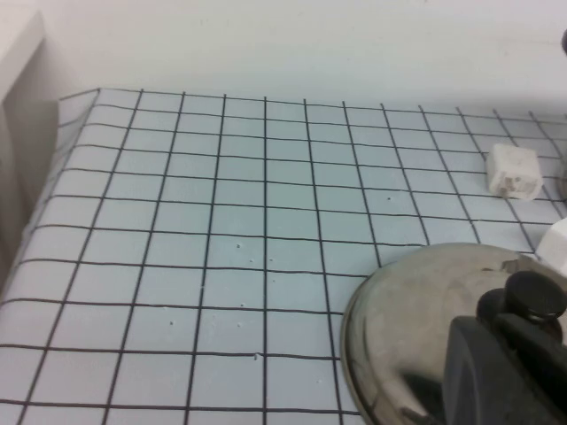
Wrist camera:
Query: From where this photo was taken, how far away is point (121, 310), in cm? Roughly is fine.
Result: 41 cm.
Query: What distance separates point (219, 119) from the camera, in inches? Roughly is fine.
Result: 25 in.
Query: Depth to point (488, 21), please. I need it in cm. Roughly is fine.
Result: 67 cm.
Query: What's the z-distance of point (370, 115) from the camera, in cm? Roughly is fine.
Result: 68 cm.
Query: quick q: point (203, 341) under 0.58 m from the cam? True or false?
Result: True.
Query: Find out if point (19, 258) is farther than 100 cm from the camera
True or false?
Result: False.
